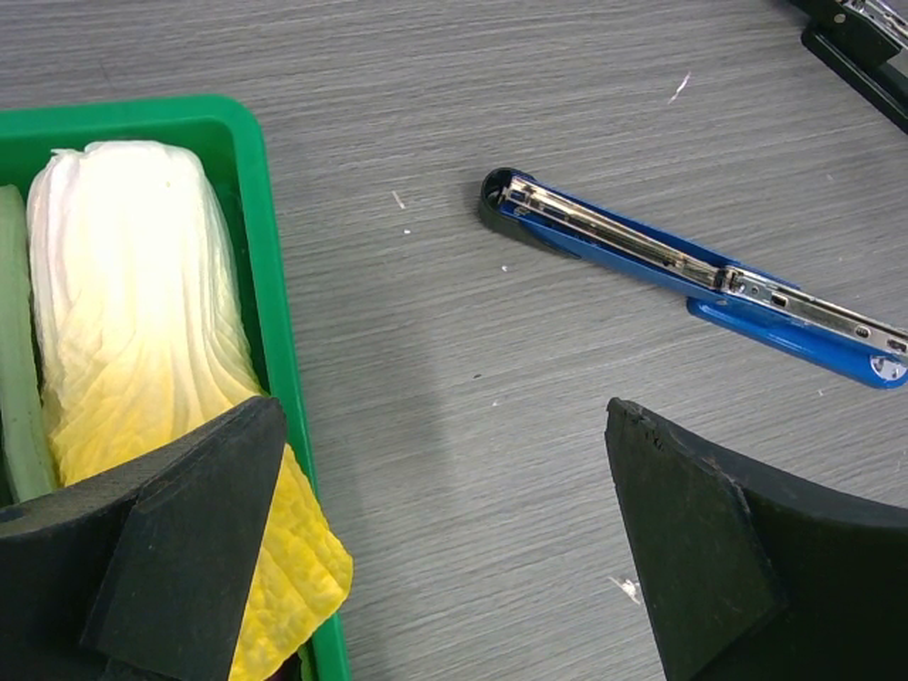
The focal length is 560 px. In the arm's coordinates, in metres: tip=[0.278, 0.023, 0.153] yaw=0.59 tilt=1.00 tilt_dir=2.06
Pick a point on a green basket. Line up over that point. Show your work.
Green basket: at (206, 124)
Where the gripper would land: (401, 411)
Gap right in the image ≈ -0.086 m
Gap up in the image ≈ 0.114 m
Image right, in the arm's axes = (cos(yaw), sin(yaw)) = (cos(0.59), sin(0.59)) = (0.831, 0.556)
Image up, in the arm's axes = (-sin(yaw), cos(yaw)) = (-0.556, 0.831)
Move = gap right × image right + gap up × image up = -0.086 × (0.831, 0.556) + 0.114 × (-0.556, 0.831) = (-0.135, 0.047) m
New position = tip + move = (0.278, 0.023) + (-0.135, 0.047) = (0.143, 0.070) m
Distance to move = √((-0.135)² + 0.047²) = 0.143 m
Lined up already (within 0.02 m)? 0.143 ≥ 0.02, so no
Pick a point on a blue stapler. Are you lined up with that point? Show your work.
Blue stapler: at (729, 294)
Where the gripper would land: (401, 411)
Gap right in the image ≈ 0.173 m
Gap up in the image ≈ 0.063 m
Image right, in the arm's axes = (cos(yaw), sin(yaw)) = (cos(0.59), sin(0.59)) = (0.831, 0.556)
Image up, in the arm's axes = (-sin(yaw), cos(yaw)) = (-0.556, 0.831)
Move = gap right × image right + gap up × image up = 0.173 × (0.831, 0.556) + 0.063 × (-0.556, 0.831) = (0.109, 0.149) m
New position = tip + move = (0.278, 0.023) + (0.109, 0.149) = (0.387, 0.172) m
Distance to move = √(0.109² + 0.149²) = 0.185 m
Lined up (within 0.02 m)? 0.185 ≥ 0.02, so no
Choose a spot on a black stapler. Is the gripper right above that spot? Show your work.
Black stapler: at (859, 36)
Where the gripper would land: (401, 411)
Gap right in the image ≈ 0.270 m
Gap up in the image ≈ 0.225 m
Image right, in the arm's axes = (cos(yaw), sin(yaw)) = (cos(0.59), sin(0.59)) = (0.831, 0.556)
Image up, in the arm's axes = (-sin(yaw), cos(yaw)) = (-0.556, 0.831)
Move = gap right × image right + gap up × image up = 0.270 × (0.831, 0.556) + 0.225 × (-0.556, 0.831) = (0.099, 0.337) m
New position = tip + move = (0.278, 0.023) + (0.099, 0.337) = (0.377, 0.360) m
Distance to move = √(0.099² + 0.337²) = 0.351 m
Lined up (within 0.02 m)? 0.351 ≥ 0.02, so no
